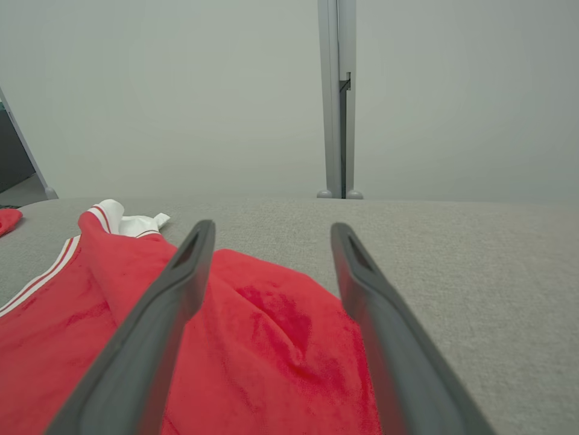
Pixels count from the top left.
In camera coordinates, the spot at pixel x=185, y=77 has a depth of 658 mm.
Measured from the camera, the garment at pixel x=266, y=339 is 188 mm away.
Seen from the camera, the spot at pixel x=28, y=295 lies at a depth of 270 mm.
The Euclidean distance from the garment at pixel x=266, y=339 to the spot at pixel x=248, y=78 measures 584 mm.
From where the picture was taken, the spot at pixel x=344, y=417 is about 160 mm away.
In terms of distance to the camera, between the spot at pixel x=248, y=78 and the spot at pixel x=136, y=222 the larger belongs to the spot at pixel x=248, y=78.
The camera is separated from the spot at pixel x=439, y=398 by 57 mm.
